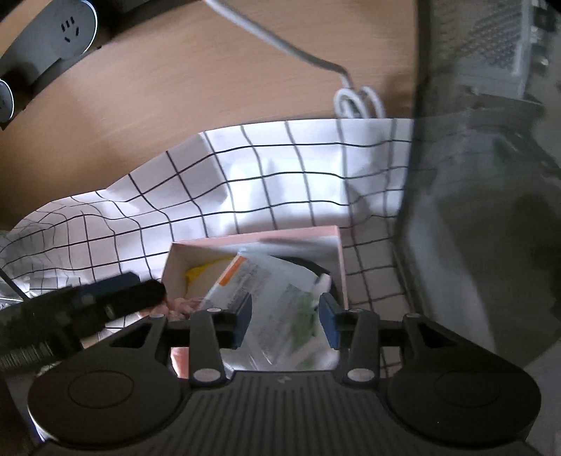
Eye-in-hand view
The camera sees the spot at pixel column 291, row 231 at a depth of 28.4 centimetres.
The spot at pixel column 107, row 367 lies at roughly 5.0 centimetres from the camera.
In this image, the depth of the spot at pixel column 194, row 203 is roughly 30.5 centimetres.
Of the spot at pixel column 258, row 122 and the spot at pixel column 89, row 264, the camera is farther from the spot at pixel column 89, row 264.
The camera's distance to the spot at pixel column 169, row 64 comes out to 19.2 centimetres.
